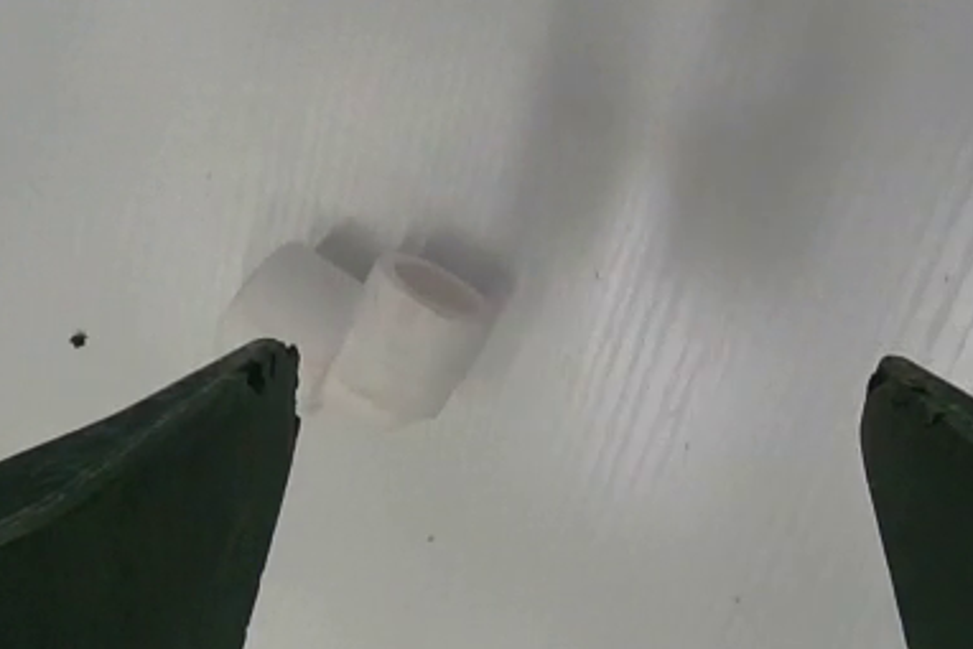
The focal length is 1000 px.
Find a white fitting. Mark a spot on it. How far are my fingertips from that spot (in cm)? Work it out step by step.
Where the fingertips would meet: at (573, 376), depth ≈ 14.9 cm
White fitting: at (421, 321), depth ≈ 24.5 cm
Forward = object depth - fingertip depth = 24.5 - 14.9 = 9.6 cm
Right of the fingertips ≈ -3.9 cm
Down from the fingertips ≈ -0.2 cm
Straight-line distance = sqrt(forward^2 + right^2 + down^2) = sqrt(9.6^2 + (-3.9)^2 + (-0.2)^2) = 10.4 cm
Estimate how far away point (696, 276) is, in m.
0.259
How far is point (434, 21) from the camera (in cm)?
25.9
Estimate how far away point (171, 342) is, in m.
0.292
